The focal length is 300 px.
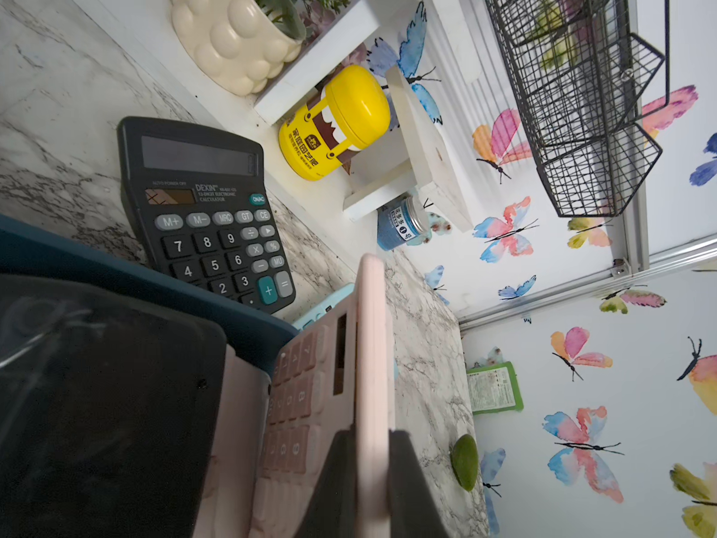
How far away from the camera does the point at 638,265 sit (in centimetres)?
59.9

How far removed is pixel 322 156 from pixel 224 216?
0.460ft

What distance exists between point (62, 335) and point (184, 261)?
0.13 m

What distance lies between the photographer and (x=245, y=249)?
0.26 m

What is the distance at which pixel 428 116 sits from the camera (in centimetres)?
41.1

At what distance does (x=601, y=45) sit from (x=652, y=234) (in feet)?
1.32

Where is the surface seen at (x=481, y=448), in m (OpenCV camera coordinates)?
(0.271, 0.369, 0.649)

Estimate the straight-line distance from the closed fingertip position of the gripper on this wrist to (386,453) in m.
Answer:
0.03

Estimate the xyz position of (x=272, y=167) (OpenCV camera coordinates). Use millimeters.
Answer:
(-93, -104, 334)

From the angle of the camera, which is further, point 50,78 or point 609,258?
point 609,258

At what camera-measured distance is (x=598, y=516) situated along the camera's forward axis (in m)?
0.49

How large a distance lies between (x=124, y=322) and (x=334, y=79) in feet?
0.95

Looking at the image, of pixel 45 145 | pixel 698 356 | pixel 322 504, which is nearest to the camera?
pixel 322 504

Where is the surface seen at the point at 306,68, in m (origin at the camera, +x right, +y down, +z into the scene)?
(-0.051, -0.186, 0.304)

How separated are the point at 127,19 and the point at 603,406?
84.6cm

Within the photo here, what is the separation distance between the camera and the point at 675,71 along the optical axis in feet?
1.29

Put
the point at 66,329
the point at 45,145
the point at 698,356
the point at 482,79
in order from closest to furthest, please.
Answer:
the point at 66,329 < the point at 45,145 < the point at 482,79 < the point at 698,356

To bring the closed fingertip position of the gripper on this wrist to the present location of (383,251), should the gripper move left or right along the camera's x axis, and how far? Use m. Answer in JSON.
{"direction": "right", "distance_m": 0.043}

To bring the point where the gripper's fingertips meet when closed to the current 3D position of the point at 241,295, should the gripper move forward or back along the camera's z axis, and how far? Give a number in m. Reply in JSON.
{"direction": "forward", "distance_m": 0.152}

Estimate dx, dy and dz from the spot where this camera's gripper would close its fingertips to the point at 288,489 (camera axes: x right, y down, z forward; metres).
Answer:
(-0.031, 0.030, 0.025)

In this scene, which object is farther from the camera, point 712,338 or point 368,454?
point 712,338

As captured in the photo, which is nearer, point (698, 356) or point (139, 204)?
point (139, 204)

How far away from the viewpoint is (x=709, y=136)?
1.467 feet

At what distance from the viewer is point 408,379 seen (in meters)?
0.46

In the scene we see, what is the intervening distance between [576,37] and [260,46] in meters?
0.38

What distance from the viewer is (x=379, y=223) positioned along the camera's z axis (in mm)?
509

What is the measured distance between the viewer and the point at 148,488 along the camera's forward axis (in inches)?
3.77
